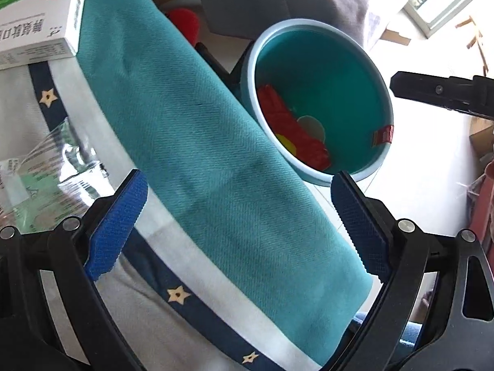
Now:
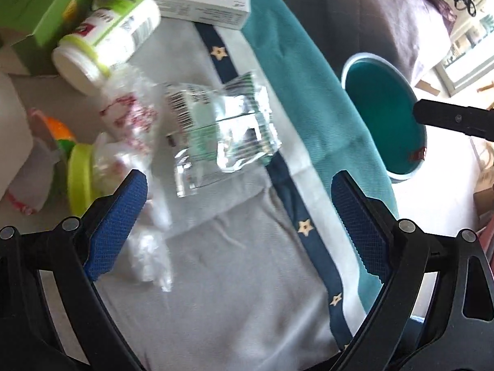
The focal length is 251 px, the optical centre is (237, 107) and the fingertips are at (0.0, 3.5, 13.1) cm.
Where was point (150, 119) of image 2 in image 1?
out of view
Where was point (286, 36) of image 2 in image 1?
[134, 43]
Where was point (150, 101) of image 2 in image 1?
out of view
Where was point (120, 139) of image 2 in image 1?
out of view
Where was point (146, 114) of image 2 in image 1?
out of view
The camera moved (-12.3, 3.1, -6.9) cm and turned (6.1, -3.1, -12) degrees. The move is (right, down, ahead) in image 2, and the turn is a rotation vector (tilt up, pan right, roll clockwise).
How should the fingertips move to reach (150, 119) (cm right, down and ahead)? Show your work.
Same point in image 1: out of view, so can't triangulate
Depth ≈ 16.0 cm
Right of the camera ≈ -5.8 cm
Down from the camera ≈ 0.8 cm
Offset = (right, down, depth) - fingertips = (-5.8, 0.8, 16.0) - (0.0, 3.5, 13.1) = (-5.8, -2.7, 2.9) cm
Between the fingers? no
